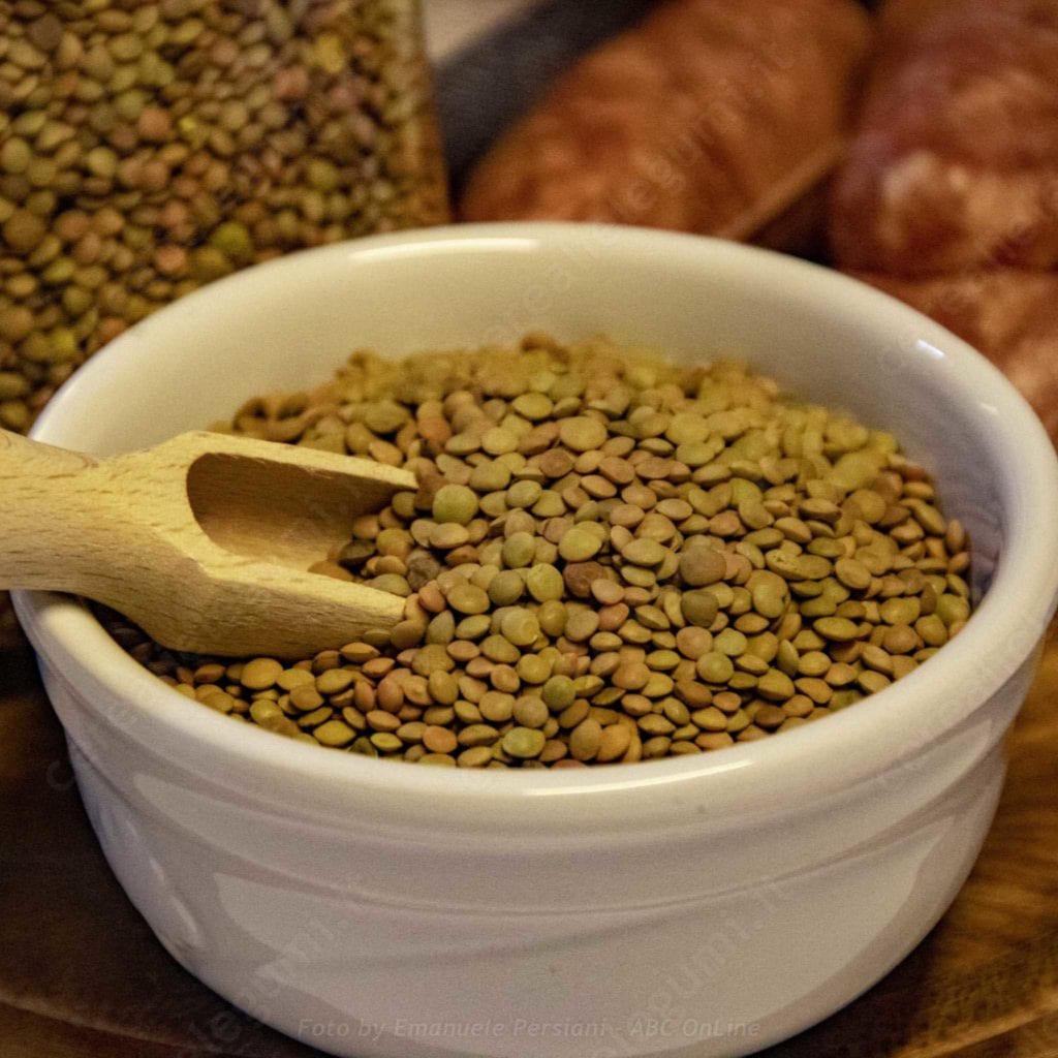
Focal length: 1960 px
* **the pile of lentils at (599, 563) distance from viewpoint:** 22.8 cm
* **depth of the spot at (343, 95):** 26.8 cm
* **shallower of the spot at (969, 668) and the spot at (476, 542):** the spot at (969, 668)
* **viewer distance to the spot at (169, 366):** 24.9 cm
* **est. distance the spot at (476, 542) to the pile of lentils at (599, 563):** 1.6 cm
